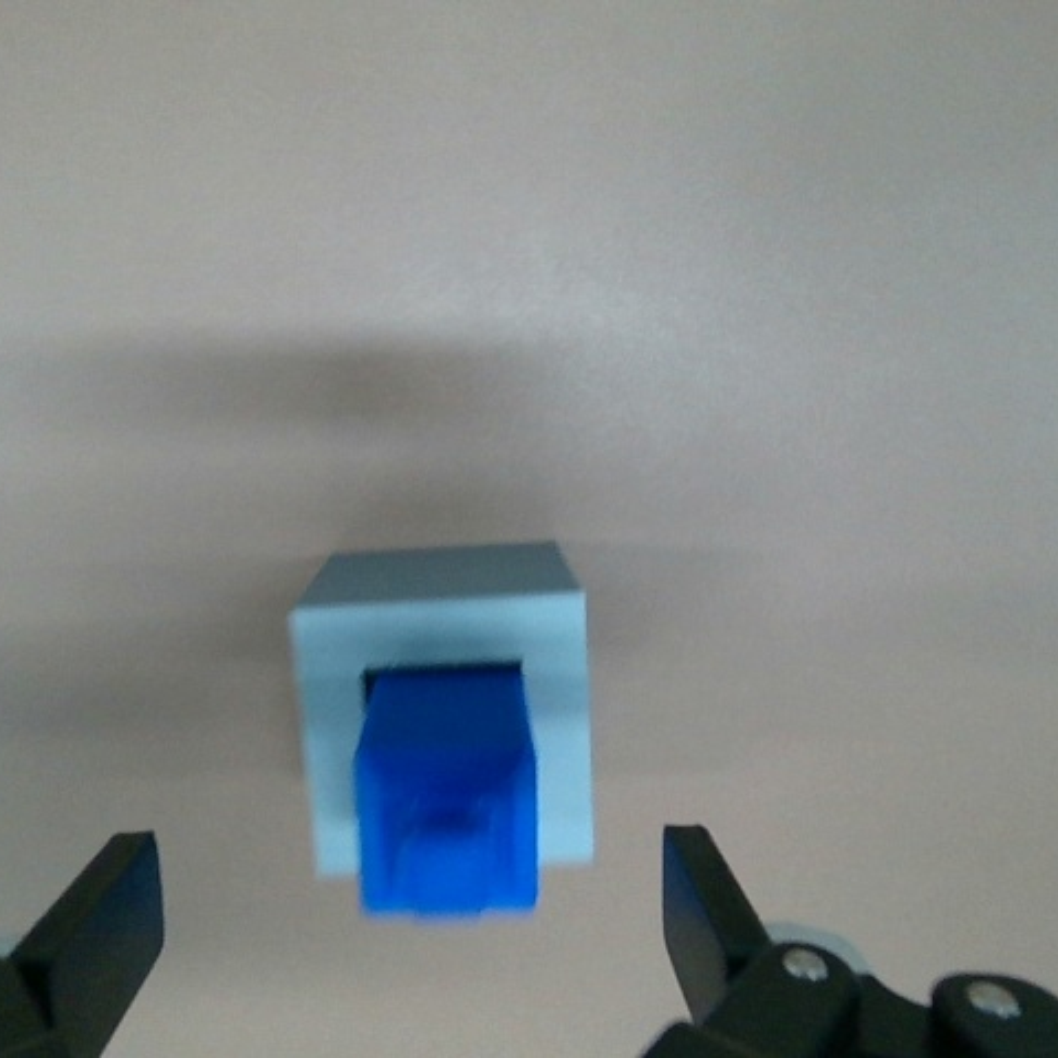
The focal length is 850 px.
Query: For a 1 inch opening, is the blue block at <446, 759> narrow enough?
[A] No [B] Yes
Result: [A]
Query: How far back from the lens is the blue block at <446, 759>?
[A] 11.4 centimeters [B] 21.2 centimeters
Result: [B]
